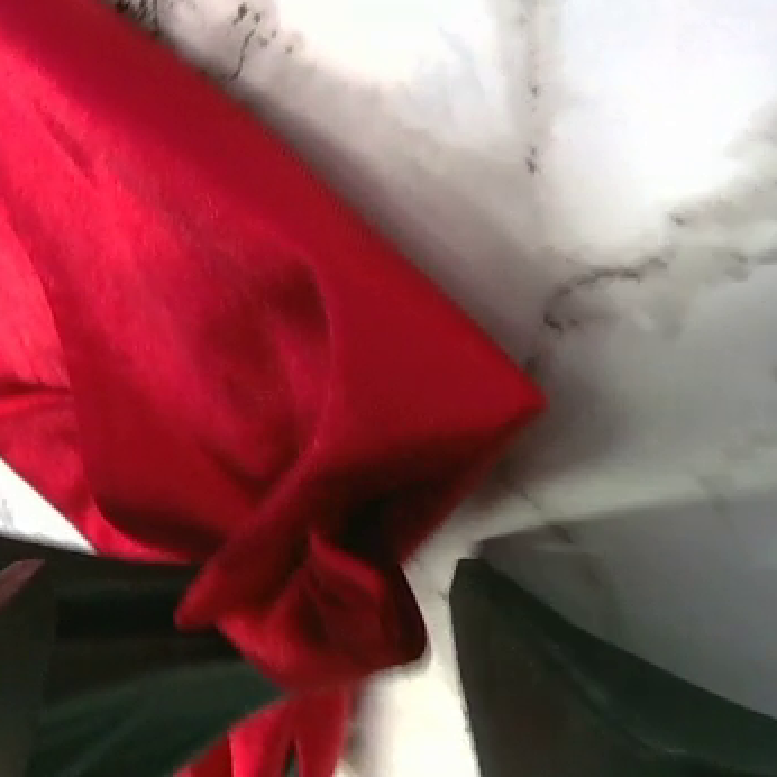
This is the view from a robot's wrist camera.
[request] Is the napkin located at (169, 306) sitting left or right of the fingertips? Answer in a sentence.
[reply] In the photo, the napkin located at (169, 306) is found to the left of the gripper.
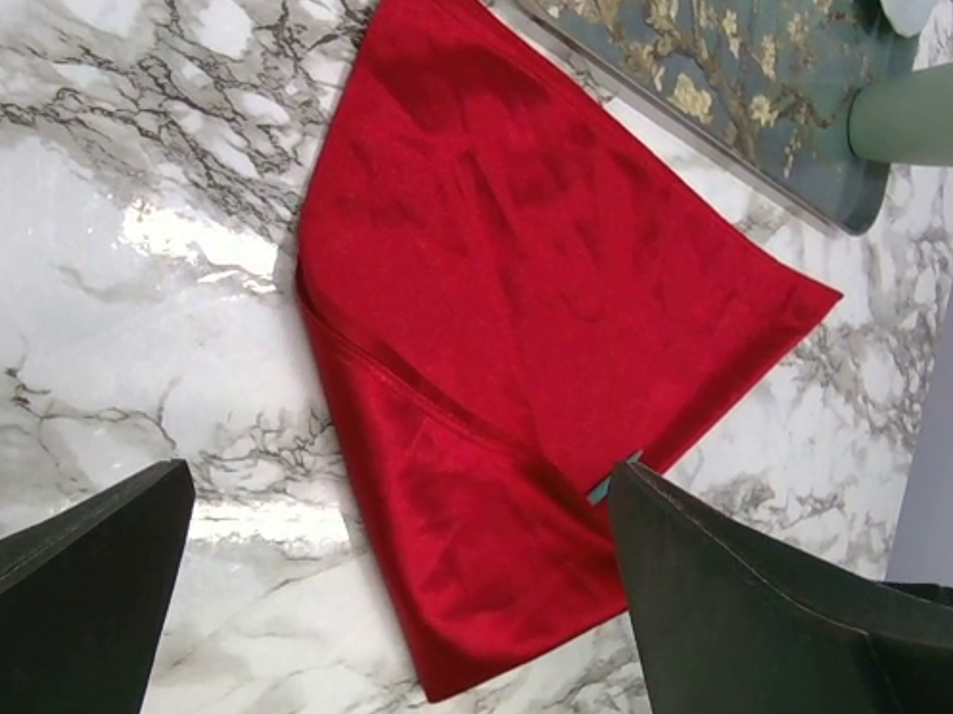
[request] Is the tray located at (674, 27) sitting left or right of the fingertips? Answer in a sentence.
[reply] In the photo, the tray located at (674, 27) is found to the right of the gripper.
